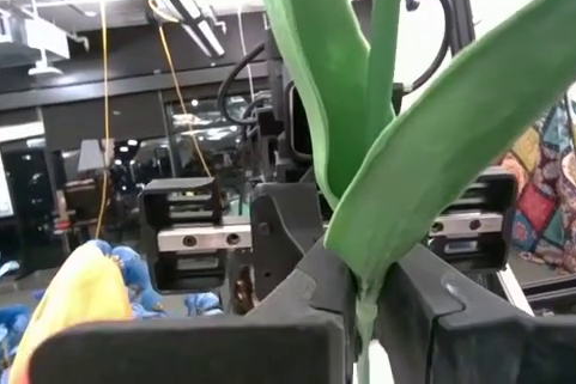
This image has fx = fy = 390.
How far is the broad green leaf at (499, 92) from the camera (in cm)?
6.8
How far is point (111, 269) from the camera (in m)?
0.11
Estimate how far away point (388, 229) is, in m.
0.08
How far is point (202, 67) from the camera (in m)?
4.58
